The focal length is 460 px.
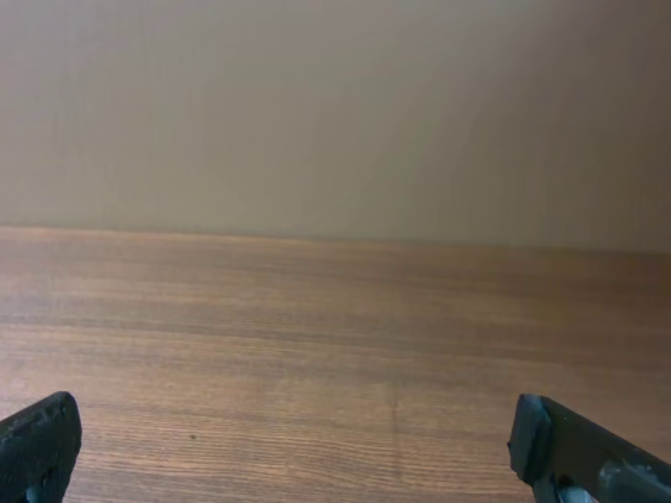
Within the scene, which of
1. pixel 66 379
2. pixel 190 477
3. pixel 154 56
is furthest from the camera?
pixel 154 56

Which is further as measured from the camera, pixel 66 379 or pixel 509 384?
pixel 509 384

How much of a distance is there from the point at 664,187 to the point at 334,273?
1.494 feet

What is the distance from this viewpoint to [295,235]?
64.2 centimetres

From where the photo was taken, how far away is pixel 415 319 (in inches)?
18.61

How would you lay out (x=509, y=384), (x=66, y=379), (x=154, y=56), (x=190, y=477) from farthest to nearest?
1. (x=154, y=56)
2. (x=509, y=384)
3. (x=66, y=379)
4. (x=190, y=477)

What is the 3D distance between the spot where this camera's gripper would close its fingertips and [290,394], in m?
0.280

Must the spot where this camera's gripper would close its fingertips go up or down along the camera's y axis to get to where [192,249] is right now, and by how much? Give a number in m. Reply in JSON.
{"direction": "up", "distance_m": 0.037}

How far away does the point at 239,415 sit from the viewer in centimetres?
33.7

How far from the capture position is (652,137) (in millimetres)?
596

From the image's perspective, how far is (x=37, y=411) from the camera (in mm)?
76

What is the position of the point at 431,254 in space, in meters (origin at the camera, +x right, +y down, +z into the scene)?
(0.126, 0.005, 0.615)

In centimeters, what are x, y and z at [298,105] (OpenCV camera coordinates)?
(-4.7, -18.3, 56.7)

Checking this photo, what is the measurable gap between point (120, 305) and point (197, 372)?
144 millimetres

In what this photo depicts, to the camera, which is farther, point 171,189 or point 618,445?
point 171,189

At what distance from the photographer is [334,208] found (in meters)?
0.628

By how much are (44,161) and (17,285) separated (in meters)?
0.196

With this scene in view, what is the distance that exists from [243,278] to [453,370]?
253 millimetres

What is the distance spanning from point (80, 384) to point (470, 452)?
304 millimetres

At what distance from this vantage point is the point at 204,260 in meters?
0.559

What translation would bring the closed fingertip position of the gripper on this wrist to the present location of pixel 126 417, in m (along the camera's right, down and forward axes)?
(-0.149, 0.089, 0.232)

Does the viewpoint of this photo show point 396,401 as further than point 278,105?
No

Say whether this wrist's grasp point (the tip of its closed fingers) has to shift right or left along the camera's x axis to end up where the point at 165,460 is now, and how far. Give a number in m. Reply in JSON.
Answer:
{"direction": "left", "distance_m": 0.107}

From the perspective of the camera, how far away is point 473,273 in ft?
1.888

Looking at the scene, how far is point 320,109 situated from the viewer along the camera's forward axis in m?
0.570

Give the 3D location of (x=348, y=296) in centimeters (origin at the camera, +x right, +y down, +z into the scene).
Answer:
(1.4, 5.0, 50.4)

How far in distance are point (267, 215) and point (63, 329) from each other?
297 mm
